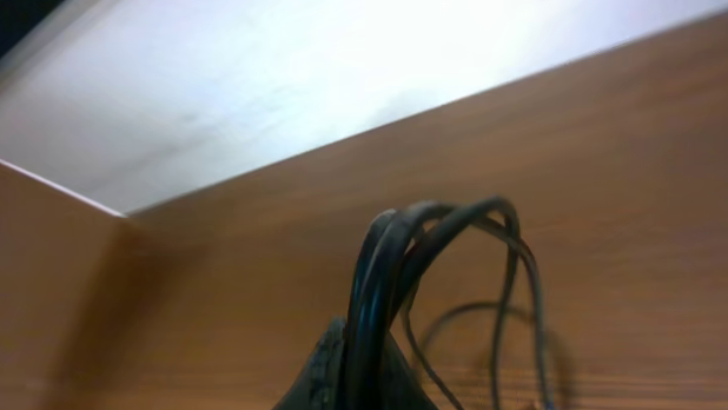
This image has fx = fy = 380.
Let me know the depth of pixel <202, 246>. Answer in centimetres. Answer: 77.0
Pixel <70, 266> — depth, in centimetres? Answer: 89.7
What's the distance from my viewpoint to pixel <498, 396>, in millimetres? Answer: 379
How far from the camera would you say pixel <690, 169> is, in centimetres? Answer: 38.5
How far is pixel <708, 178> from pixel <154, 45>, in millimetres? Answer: 692
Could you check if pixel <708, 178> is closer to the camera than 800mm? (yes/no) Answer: Yes.
